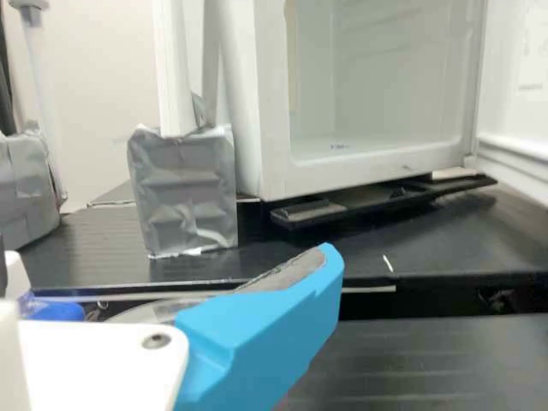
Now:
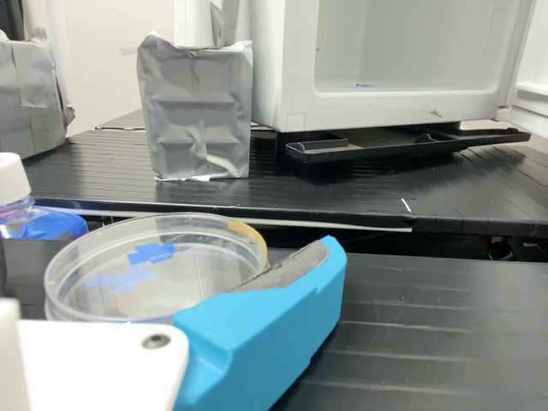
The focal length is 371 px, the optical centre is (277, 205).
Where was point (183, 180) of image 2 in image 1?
[176, 255]
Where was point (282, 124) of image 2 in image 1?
[266, 194]
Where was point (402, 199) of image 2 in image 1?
[384, 257]
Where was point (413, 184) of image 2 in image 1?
[393, 239]
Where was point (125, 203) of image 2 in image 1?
[120, 287]
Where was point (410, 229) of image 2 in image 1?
[394, 288]
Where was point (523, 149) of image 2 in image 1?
[493, 192]
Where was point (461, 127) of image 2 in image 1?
[433, 175]
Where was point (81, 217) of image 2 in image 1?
[79, 304]
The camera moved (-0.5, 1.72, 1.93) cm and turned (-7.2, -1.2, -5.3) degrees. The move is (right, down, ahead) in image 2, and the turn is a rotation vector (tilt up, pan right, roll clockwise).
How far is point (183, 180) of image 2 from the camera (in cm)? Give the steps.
Same point in image 1: (176, 255)
Lens distortion: small
With the camera's turn undone = (176, 255) rotated by (7.2, 1.2, 5.3) degrees = (183, 199)
Parallax in y = 199 - 180 = 19 px
Pixels from centre = 199 - 205 = -6 px
Depth = (focal length · move down - pixels from centre · move ahead) / parallax = (371 · 1.72 - (-6) · 1.93) / 19 = (638.12 - (-11.58)) / 19 = 649.7 / 19 = 34.2 cm
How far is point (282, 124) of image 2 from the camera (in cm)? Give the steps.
Same point in image 1: (266, 194)
Lens distortion: small
With the camera's turn undone = (266, 194) rotated by (7.2, 1.2, 5.3) degrees = (277, 146)
Parallax in y = 146 - 124 = 22 px
Pixels from centre = 146 - 205 = -59 px
Depth = (focal length · move down - pixels from centre · move ahead) / parallax = (371 · 1.72 - (-59) · 1.93) / 22 = (638.12 - (-113.87)) / 22 = 751.99 / 22 = 34.2 cm
